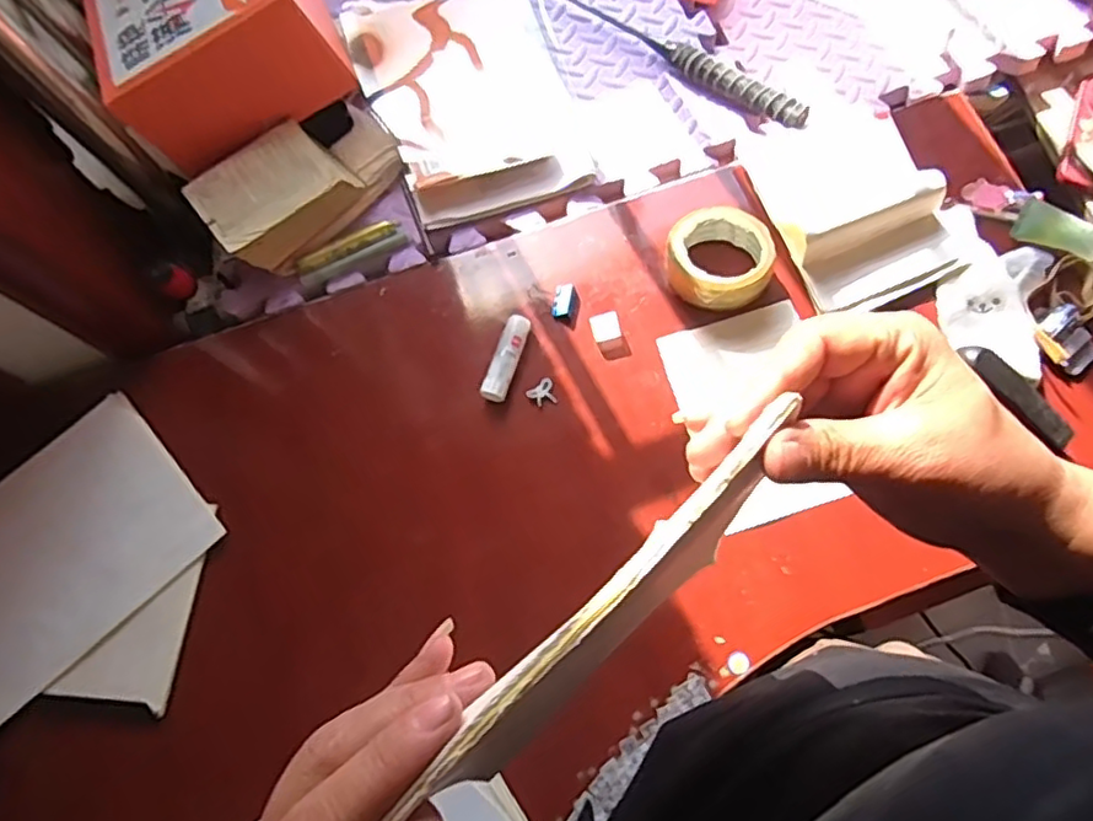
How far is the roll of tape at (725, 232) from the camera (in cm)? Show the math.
Edge pixels: (665, 257), (776, 257)
True span ≈ 10.8 cm
Span in the image = 776 − 665 = 111 px
Focal length ≈ 720 px
Depth = focal length × true span / span in the image = 720 × 10.8 / 111 = 70.1 cm
